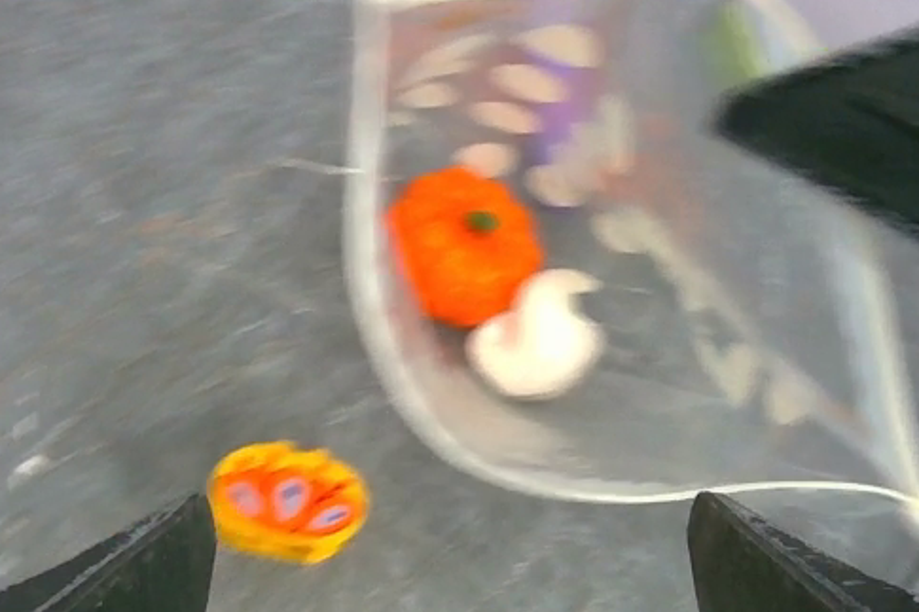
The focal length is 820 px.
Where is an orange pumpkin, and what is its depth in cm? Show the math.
Position in the image: (463, 226)
Endpoints: (431, 173), (501, 312)
Size in the image = √((501 − 431)² + (312 − 173)²) = 156 px
Real size ≈ 7.5 cm
Depth = focal length × real size ÷ size in the image = 820 × 7.5 ÷ 156 = 39.4 cm
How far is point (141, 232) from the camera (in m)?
0.40
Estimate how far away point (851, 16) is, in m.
0.60
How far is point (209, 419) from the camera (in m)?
0.37
